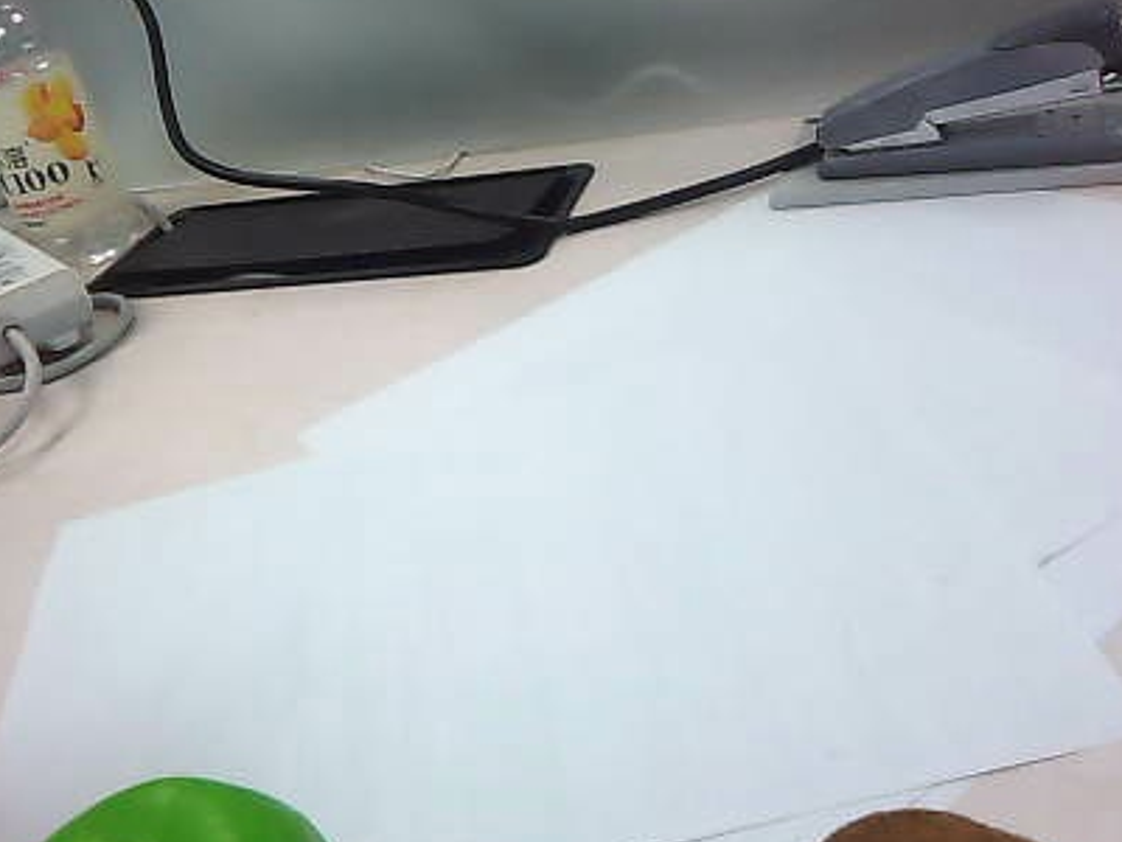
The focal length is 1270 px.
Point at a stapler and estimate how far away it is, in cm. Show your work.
Position in the image: (1044, 105)
Endpoints: (1004, 33), (1016, 187)
Apparent size = sqrt((1016 - 1004)**2 + (187 - 33)**2) = 154 px
True size ~ 6.4 cm
Distance = focal length * true size / apparent size = 1270 * 6.4 / 154 = 52.8 cm
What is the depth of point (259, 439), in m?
0.504
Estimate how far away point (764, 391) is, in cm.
44.0
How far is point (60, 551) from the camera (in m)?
0.471
